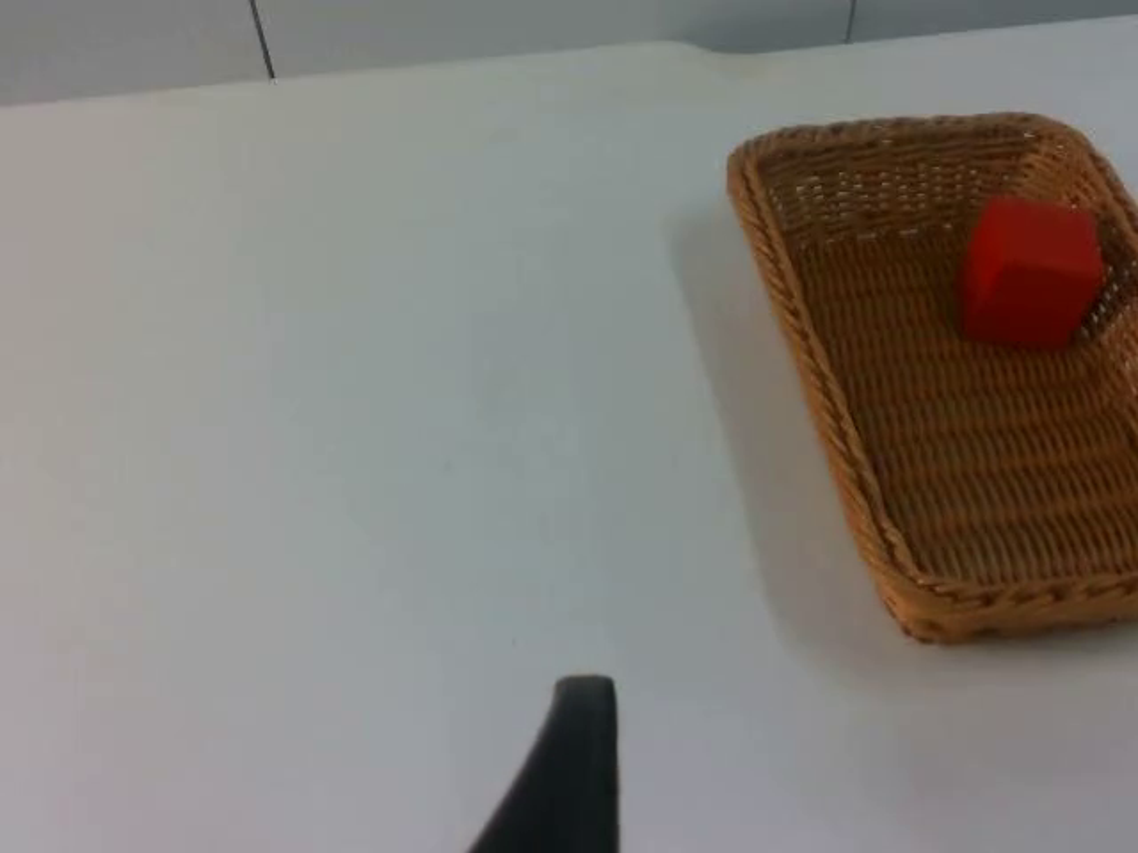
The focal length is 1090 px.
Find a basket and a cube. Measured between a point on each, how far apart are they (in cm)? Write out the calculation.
Basket: pixel (809, 374), depth ~ 48.0 cm
Cube: pixel (1026, 271), depth ~ 51.9 cm
Difference in the image plane ~ 12.1 cm
Depth difference = 51.9 - 48.0 = 3.9 cm
Straight-line distance = sqrt(difference in the image plane**2 + depth difference**2) = sqrt(12.1**2 + 3.9**2) = 12.7 cm
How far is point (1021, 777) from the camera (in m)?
0.419
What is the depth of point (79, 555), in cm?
50.1
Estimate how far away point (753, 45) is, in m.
0.802
